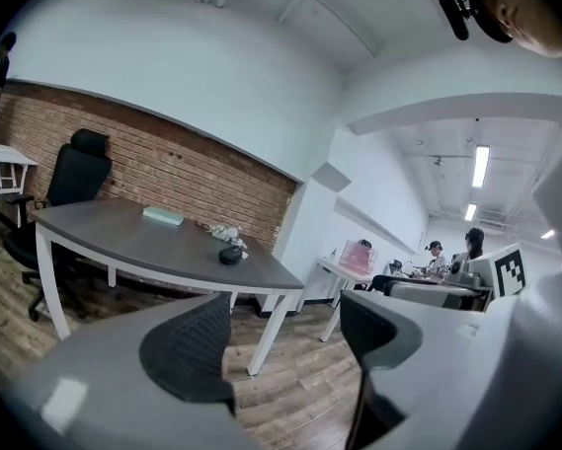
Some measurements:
Input: How far off is pixel 272,159 from whoever took this picture? Use a full sentence.
Output: In this image, the depth of pixel 272,159 is roughly 119.3 centimetres.
Input: From this vantage point, how far off is pixel 202,237? Use a full sentence.
Output: The range from the camera to pixel 202,237 is 84.5 centimetres.
Input: distance camera pixel 277,128
Use a full sentence.
Output: In camera coordinates, pixel 277,128 has a depth of 114.8 centimetres.
